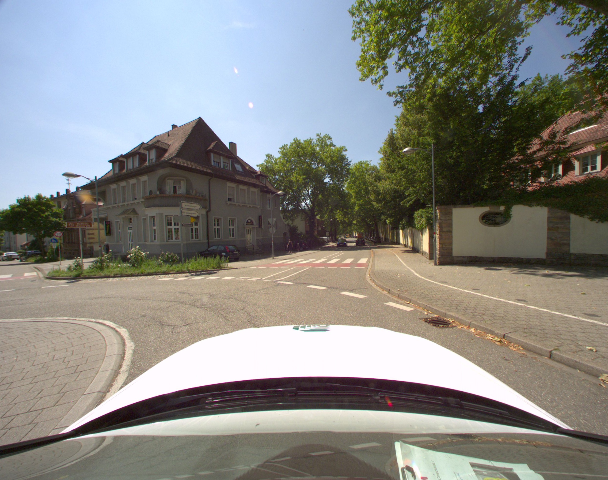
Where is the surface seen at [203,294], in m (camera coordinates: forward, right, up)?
(7.06, -3.26, -1.71)

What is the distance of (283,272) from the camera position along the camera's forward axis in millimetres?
10991

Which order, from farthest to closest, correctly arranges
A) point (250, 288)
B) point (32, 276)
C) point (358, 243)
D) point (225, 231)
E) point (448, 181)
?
point (358, 243) > point (225, 231) > point (32, 276) > point (448, 181) > point (250, 288)

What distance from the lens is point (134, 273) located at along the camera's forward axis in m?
11.4

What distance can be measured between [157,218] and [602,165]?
109ft

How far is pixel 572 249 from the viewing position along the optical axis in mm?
8862

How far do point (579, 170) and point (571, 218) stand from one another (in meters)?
13.4

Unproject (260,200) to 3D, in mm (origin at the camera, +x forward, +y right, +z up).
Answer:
(29276, -6085, 4838)

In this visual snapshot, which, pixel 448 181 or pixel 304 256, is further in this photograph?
pixel 304 256

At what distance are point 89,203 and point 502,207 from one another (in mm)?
45675

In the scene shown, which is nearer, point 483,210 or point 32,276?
point 483,210

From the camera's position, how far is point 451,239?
10785mm

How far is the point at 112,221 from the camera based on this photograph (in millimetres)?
24455

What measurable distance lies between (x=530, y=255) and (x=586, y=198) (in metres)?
2.67

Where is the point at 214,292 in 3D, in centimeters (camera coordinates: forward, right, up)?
(708, -293, -167)

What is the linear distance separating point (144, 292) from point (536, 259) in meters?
15.3

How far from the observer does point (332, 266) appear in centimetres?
1243

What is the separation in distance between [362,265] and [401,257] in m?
4.36

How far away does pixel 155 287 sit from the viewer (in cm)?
846

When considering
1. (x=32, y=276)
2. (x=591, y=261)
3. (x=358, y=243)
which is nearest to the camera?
(x=591, y=261)

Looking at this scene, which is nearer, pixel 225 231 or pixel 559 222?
pixel 559 222

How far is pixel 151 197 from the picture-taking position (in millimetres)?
18983

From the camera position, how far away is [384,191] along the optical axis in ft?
62.6
